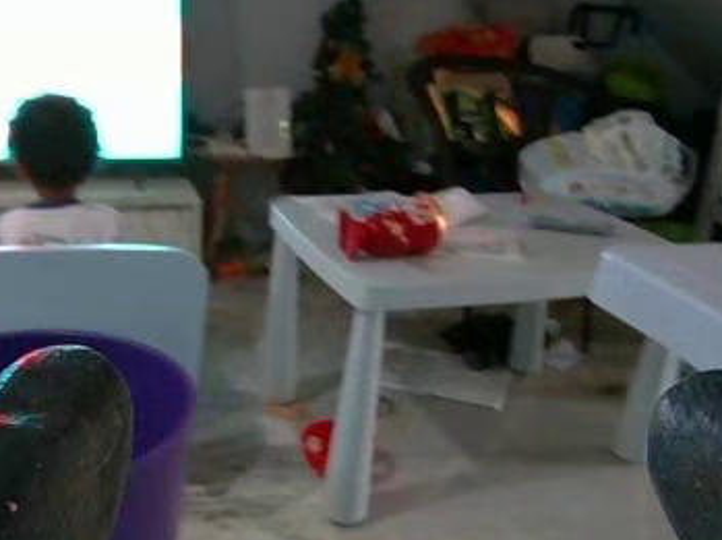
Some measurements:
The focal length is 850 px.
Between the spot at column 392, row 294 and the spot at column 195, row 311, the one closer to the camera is the spot at column 195, row 311.
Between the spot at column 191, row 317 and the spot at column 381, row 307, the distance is 450 mm.
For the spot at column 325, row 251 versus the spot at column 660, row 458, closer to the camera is the spot at column 660, row 458.
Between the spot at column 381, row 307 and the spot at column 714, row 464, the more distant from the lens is the spot at column 381, row 307.
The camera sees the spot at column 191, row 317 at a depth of 909 mm.
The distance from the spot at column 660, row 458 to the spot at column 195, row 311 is 840 mm.
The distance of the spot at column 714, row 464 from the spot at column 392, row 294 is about 1209 mm.
